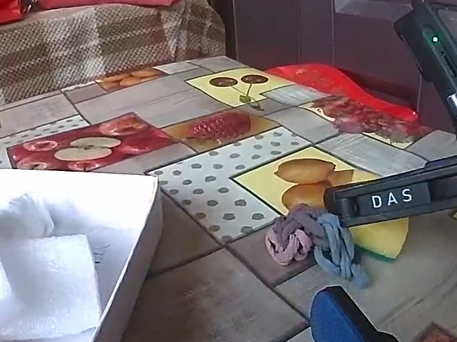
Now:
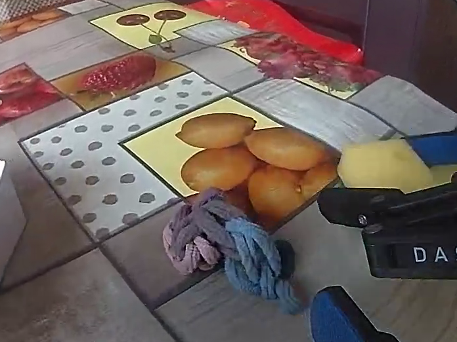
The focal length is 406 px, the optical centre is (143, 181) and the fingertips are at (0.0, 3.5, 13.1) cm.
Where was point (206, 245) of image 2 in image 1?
[303, 235]
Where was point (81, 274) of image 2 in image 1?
[214, 265]
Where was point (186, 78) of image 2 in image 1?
[277, 131]
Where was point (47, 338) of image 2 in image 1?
[193, 307]
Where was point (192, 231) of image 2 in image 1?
[293, 226]
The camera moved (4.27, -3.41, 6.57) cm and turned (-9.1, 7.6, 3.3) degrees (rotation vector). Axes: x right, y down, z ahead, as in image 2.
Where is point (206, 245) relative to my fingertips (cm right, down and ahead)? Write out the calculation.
Match in image 1: (303, 235)
Lens distortion: significant, but it mostly cancels in the depth
With the camera's turn undone = (303, 235) rotated by (9.1, -7.6, -3.3) degrees = (244, 162)
Parallax in y = 162 - 245 = -83 px
Pixels from centre = 162 - 181 = -19 px
Depth = (focal length × move down - pixels from centre × move ahead) / parallax = (406 × (-3.41) - (-19) × 6.57) / (-83) = (-1384.46 - (-124.83)) / (-83) = -1259.63 / (-83) = 15.2 cm
Right of the camera = (x - centre x) × depth / focal length = (206 - 143) × 15.2 / 406 = 2.4 cm
Down from the camera = (y - centre y) × depth / focal length = (245 - 181) × 15.2 / 406 = 2.4 cm
Offset = (right, down, depth) - fingertips = (2.4, 2.4, 15.2) - (0.0, 3.5, 13.1) = (2.4, -1.1, 2.1) cm
Would the fingertips close on that exact spot? no
